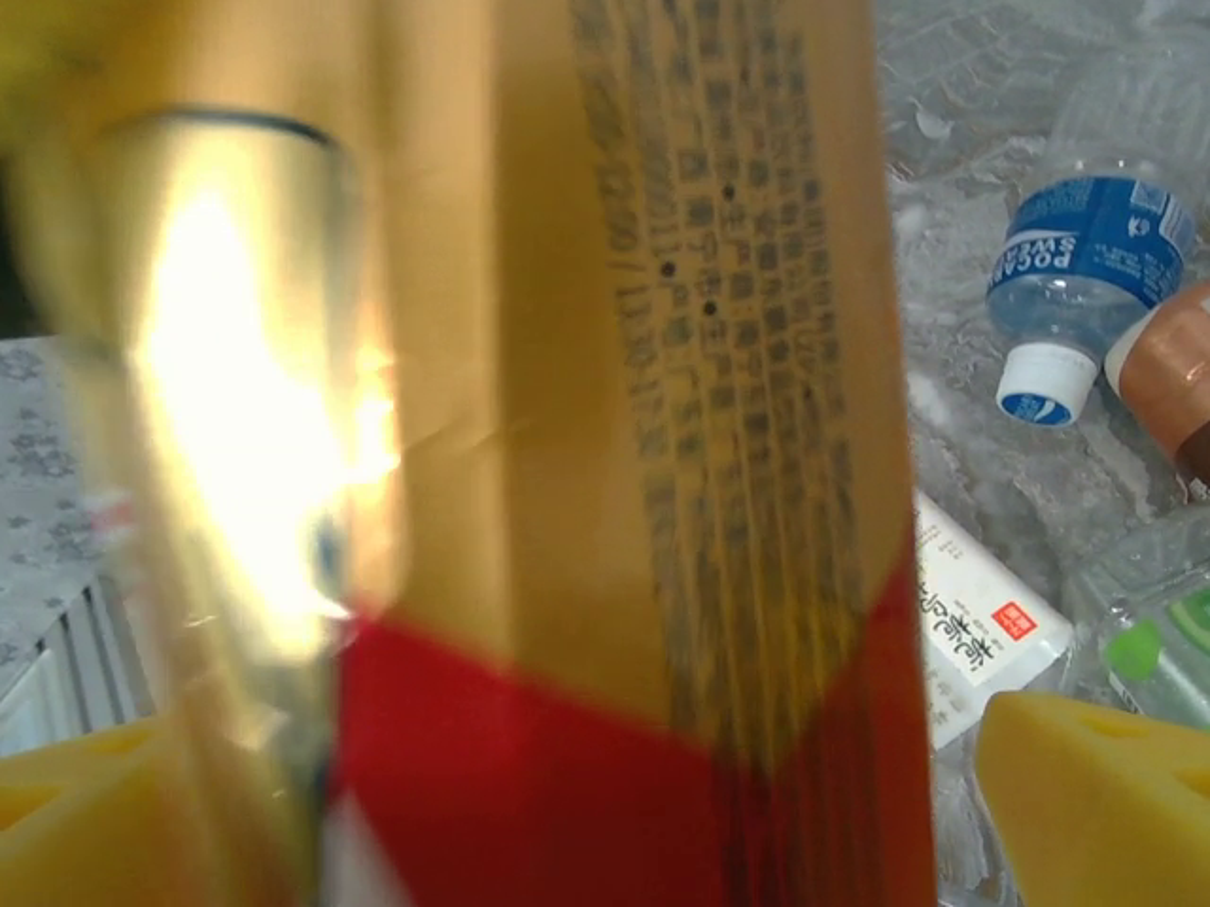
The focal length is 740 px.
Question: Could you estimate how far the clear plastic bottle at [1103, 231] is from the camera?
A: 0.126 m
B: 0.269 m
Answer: B: 0.269 m

